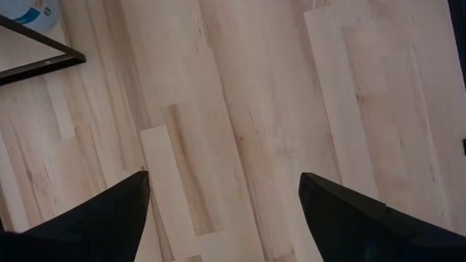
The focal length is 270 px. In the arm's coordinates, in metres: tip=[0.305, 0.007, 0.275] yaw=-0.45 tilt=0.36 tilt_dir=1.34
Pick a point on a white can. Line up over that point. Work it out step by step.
White can: pixel (28, 6)
Spot straight below the gripper: (232, 154)
Offset right in the image ≈ -0.232 m
Offset up in the image ≈ 0.176 m
Image right, in the arm's axes = (cos(yaw), sin(yaw)) = (cos(-0.45), sin(-0.45)) = (0.900, -0.435)
Image up, in the arm's axes = (-sin(yaw), cos(yaw)) = (0.435, 0.900)
Move = offset right × image right + offset up × image up = -0.232 × (0.900, -0.435) + 0.176 × (0.435, 0.900) = (-0.132, 0.259) m
New position = tip + move = (0.305, 0.007) + (-0.132, 0.259) = (0.173, 0.266) m
Length of the move = √((-0.132)² + 0.259²) = 0.291 m
Already lined up (within 0.02 m)? 0.291 ≥ 0.02, so no
